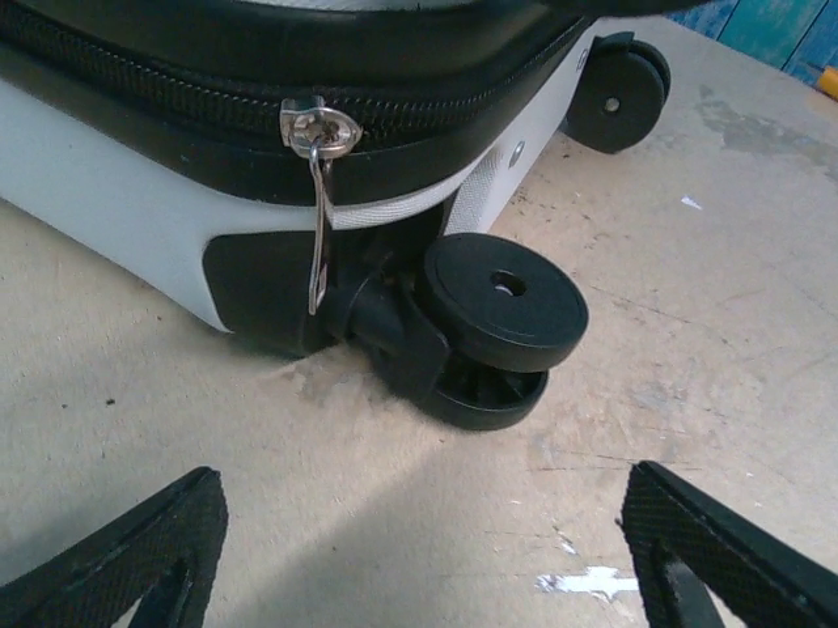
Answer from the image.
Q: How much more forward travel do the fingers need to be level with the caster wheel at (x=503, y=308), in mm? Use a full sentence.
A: Only counting the approach direction, the caster wheel at (x=503, y=308) is forward of the fingertip plane by 69mm.
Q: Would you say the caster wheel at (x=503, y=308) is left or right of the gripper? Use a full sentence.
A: To reach the caster wheel at (x=503, y=308), the hand has to go right.
